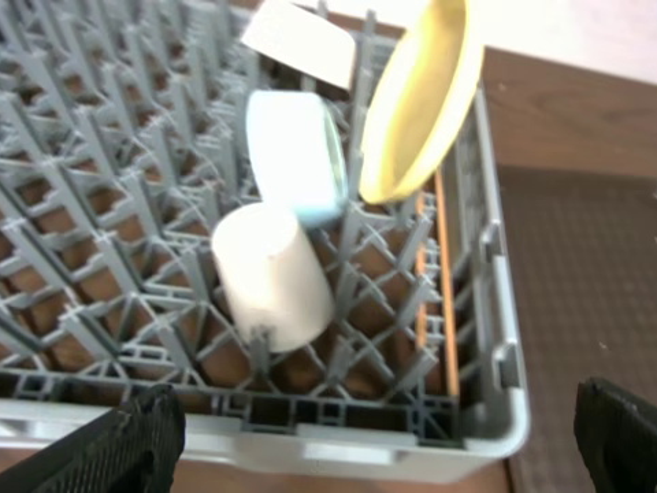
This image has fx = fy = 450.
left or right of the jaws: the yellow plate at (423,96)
right
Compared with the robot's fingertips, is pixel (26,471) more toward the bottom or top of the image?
bottom
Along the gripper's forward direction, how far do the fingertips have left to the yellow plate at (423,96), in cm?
approx. 33.5 cm
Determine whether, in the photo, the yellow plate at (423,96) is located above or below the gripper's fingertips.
above
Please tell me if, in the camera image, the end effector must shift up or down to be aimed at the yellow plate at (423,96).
up
